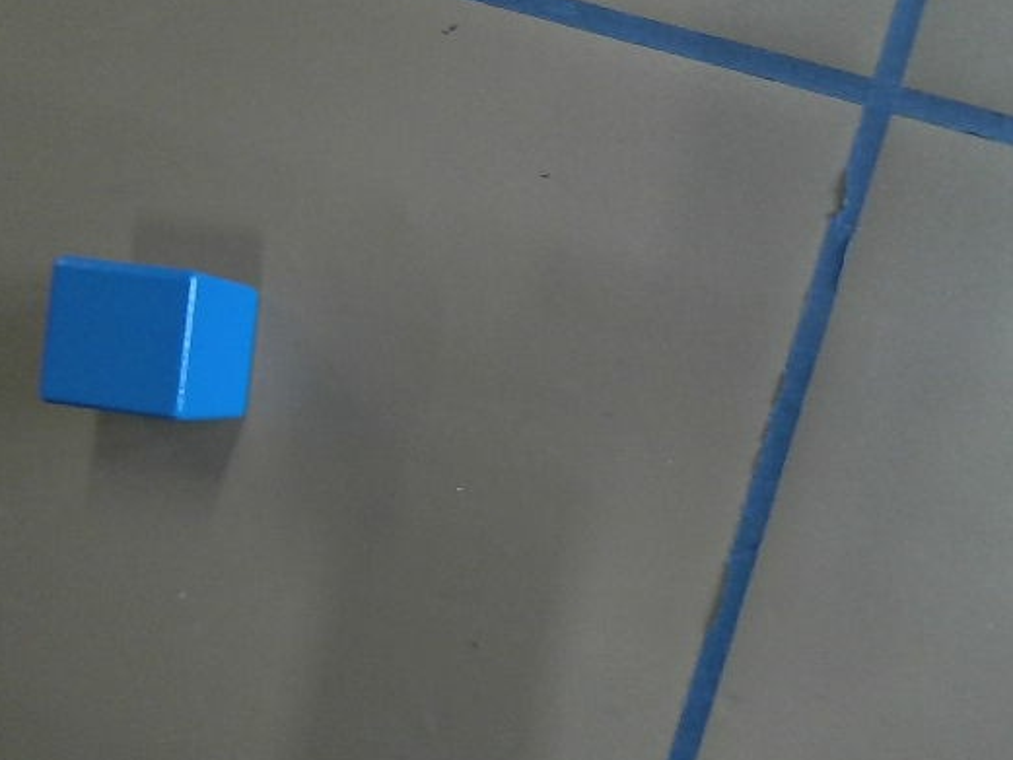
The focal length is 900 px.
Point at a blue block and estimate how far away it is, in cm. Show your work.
Position in the image: (142, 339)
Edges: (140, 412), (158, 267)
Span in the image = sqrt((158 - 140)^2 + (412 - 267)^2) = 146 px
Physical span ≈ 4.8 cm
Distance = focal length * physical span / span in the image = 900 * 4.8 / 146 = 29.6 cm
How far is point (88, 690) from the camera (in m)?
0.35
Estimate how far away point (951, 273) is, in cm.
32.4
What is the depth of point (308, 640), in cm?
34.6
